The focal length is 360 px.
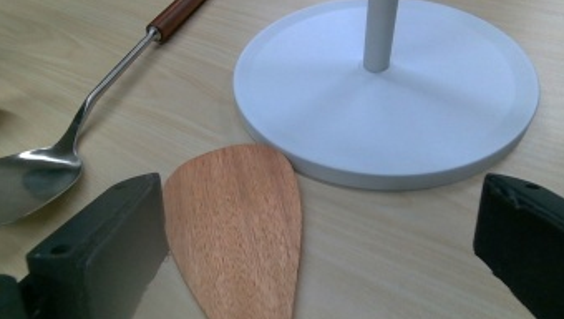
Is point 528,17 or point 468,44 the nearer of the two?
point 468,44

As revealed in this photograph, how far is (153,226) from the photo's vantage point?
0.086 metres

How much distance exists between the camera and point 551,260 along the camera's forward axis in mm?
72

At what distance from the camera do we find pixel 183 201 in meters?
0.197

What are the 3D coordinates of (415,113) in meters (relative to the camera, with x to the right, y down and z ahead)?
(0.082, -0.028, 0.220)

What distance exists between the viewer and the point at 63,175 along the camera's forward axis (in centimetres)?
22.3

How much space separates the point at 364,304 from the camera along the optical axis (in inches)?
6.20

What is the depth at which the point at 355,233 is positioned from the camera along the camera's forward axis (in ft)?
0.593

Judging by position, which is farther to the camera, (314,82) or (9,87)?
(9,87)

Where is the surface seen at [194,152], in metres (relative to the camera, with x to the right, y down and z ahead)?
(-0.055, -0.005, 0.231)

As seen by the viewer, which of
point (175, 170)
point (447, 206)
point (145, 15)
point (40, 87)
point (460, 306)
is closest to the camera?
point (460, 306)

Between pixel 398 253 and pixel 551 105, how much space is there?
152 millimetres

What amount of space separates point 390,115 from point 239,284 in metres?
0.134

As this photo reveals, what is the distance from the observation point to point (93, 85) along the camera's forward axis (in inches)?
11.46

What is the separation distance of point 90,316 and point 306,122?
177 mm

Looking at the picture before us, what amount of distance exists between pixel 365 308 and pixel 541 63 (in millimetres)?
226

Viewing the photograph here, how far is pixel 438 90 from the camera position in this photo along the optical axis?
0.231 metres

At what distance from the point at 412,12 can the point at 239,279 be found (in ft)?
0.841

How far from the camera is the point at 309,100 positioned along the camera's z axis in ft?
0.781

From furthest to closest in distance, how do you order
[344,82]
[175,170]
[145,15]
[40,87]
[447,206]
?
[145,15] > [40,87] > [344,82] > [175,170] > [447,206]

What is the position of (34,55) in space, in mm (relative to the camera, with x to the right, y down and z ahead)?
(-227, -95, 332)

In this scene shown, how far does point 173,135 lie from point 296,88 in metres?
0.089

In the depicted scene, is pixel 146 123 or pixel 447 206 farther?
pixel 146 123
